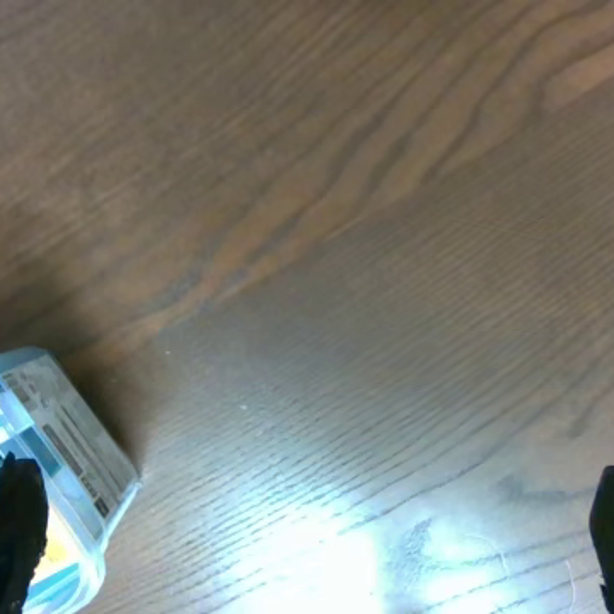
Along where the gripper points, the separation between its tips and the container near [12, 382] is 163mm.
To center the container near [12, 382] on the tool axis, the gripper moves 154mm to the left and 80mm down.
